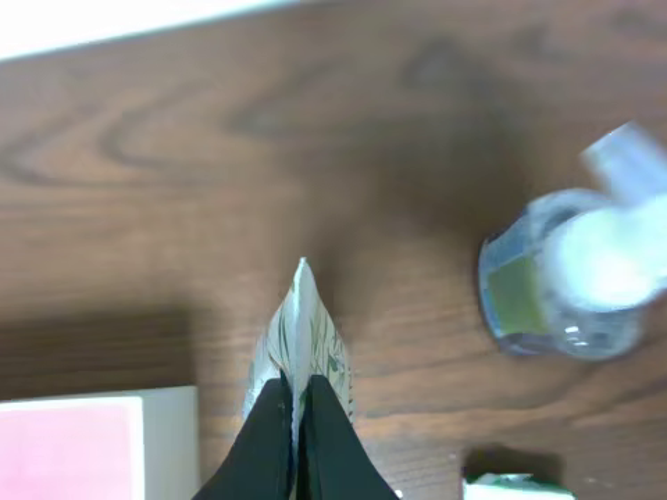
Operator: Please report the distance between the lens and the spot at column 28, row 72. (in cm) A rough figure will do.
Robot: 36cm from the camera.
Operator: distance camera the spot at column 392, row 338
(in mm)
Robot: It's about 307mm away.
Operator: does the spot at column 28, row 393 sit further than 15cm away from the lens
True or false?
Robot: True.
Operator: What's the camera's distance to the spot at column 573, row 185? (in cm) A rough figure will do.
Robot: Approximately 33cm.
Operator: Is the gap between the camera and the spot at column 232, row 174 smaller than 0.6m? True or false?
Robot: True.
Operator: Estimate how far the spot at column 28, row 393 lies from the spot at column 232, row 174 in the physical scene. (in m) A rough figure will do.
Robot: 0.22m or so.
